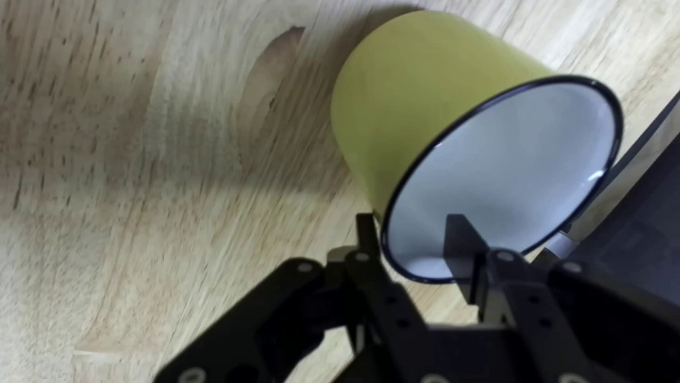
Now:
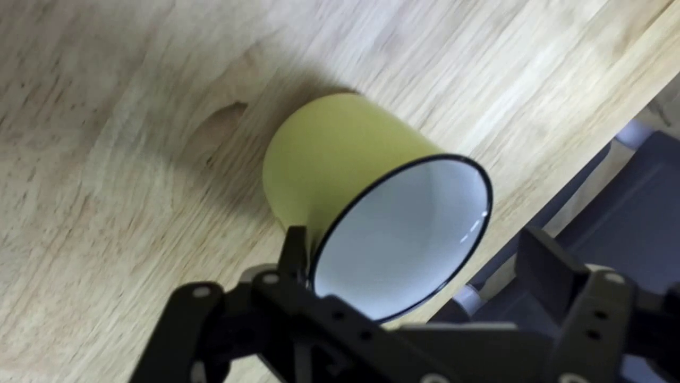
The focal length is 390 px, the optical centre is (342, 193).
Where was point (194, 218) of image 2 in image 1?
[266, 174]
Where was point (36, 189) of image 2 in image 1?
[102, 160]
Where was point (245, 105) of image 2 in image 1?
[302, 29]
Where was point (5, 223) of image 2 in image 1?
[80, 201]
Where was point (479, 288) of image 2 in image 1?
[567, 231]
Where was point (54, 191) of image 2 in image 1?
[120, 161]
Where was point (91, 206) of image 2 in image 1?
[159, 172]
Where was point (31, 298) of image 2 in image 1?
[121, 278]
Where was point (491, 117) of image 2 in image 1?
[595, 0]
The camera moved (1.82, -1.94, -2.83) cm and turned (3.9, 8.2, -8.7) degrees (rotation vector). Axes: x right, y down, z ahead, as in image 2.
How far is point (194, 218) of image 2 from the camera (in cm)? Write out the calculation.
Same point in image 1: (266, 174)
Lens distortion: small
With the camera's turn undone = (266, 174) rotated by (-3.9, -8.2, 8.7) degrees = (208, 184)
Parallax in y = 184 − 218 = -34 px
Pixels from centre = 184 − 193 = -9 px
Depth = (focal length × move down − pixels from centre × move ahead) / parallax = (390 × (-1.94) − (-9) × (-2.83)) / (-34) = (-756.6 − 25.47) / (-34) = -782.07 / (-34) = 23.0 cm
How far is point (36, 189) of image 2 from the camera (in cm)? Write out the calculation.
Same point in image 1: (102, 160)
Lens distortion: small
With the camera's turn undone = (102, 160) rotated by (-3.9, -8.2, 8.7) degrees = (26, 141)
Parallax in y = 141 − 189 = -48 px
Pixels from centre = 141 − 193 = -52 px
Depth = (focal length × move down − pixels from centre × move ahead) / parallax = (390 × (-1.94) − (-52) × (-2.83)) / (-48) = (-756.6 − 147.16) / (-48) = -903.76 / (-48) = 18.8 cm
